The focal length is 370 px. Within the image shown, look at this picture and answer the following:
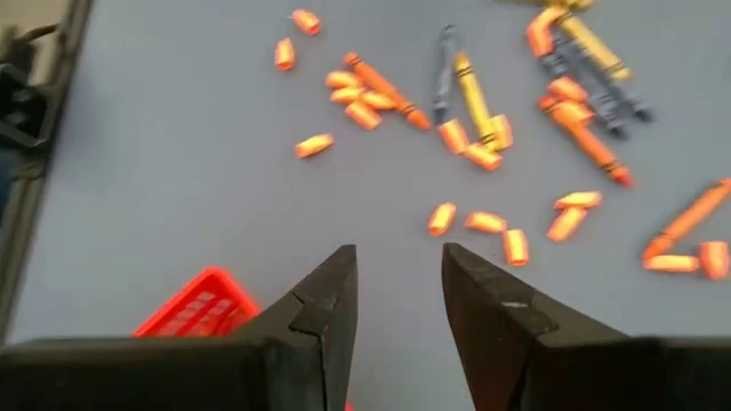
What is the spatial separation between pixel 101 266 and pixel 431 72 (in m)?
0.286

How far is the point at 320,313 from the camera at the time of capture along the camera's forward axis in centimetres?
6.6

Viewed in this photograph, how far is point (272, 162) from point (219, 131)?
51mm

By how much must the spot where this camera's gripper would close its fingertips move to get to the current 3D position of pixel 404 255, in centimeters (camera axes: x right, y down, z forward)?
(1.8, 1.7, 14.8)

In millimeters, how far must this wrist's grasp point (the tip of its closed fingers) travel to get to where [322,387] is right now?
52

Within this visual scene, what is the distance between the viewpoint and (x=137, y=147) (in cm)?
28.4

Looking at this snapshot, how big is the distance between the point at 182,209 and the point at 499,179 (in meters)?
0.234

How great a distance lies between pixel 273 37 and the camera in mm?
315

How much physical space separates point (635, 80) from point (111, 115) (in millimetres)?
425

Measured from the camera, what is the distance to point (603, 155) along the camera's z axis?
0.893 feet

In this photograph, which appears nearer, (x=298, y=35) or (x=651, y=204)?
(x=651, y=204)

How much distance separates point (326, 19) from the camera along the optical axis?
12.62 inches

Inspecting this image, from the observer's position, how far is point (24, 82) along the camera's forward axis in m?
0.261

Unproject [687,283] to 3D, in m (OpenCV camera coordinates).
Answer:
(0.220, 0.055, 0.250)

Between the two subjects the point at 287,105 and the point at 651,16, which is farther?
the point at 651,16

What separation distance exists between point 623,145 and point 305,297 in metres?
0.304

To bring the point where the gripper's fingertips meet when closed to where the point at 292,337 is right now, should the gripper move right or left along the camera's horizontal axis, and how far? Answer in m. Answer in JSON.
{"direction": "left", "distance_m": 0.022}

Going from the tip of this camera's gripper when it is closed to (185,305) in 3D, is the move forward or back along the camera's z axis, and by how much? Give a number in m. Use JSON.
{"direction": "forward", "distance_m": 0.091}

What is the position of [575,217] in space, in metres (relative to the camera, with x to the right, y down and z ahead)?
(0.147, 0.010, 0.257)

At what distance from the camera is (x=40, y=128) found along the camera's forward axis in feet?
0.890

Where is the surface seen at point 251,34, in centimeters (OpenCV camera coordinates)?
(-9.6, -14.4, 31.6)

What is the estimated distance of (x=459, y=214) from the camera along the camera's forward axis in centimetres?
26.6

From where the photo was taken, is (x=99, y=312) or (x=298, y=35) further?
(x=298, y=35)

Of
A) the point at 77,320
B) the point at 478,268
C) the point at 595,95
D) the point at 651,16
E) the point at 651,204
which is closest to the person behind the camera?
the point at 478,268

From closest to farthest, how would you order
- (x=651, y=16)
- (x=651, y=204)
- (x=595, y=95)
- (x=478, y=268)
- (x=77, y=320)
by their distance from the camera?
(x=478, y=268), (x=77, y=320), (x=651, y=204), (x=595, y=95), (x=651, y=16)

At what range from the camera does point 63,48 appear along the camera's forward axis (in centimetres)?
31.1

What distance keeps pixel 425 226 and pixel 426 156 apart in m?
0.054
